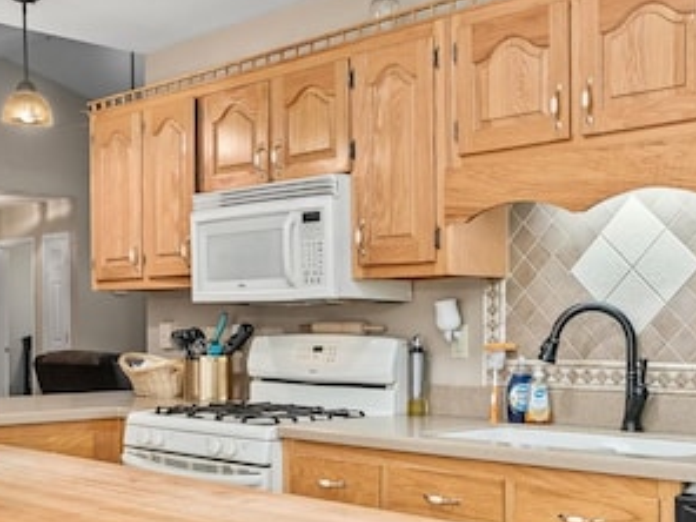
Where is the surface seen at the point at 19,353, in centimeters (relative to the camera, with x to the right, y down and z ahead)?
(-318, 91, 1014)

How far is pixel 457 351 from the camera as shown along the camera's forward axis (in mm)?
3457

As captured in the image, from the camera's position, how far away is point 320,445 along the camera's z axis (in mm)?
3023

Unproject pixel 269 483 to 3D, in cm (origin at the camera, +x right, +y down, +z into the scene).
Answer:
(-24, 67, 311)

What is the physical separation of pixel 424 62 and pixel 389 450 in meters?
1.20

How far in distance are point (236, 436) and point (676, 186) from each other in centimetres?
153

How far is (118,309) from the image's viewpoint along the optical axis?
9.25 metres

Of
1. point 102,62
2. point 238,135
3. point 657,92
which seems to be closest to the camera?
point 657,92

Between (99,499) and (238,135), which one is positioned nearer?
(99,499)

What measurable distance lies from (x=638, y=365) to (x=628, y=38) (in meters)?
0.89

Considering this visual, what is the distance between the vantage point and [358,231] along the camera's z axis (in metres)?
3.44

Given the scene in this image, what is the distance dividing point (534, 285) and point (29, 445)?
72.4 inches

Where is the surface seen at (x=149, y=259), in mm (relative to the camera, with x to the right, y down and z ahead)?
(-834, -3, 4388)

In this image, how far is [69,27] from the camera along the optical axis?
176 inches

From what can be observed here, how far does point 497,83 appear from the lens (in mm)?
2976

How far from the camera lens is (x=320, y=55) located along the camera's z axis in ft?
11.7

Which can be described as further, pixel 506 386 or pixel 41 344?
pixel 41 344

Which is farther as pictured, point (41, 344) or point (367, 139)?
point (41, 344)

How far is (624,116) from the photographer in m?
2.65

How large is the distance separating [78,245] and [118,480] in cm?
755

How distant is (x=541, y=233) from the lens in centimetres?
321

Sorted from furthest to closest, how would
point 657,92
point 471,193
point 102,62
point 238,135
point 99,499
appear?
1. point 102,62
2. point 238,135
3. point 471,193
4. point 657,92
5. point 99,499

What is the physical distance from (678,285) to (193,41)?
2.67m
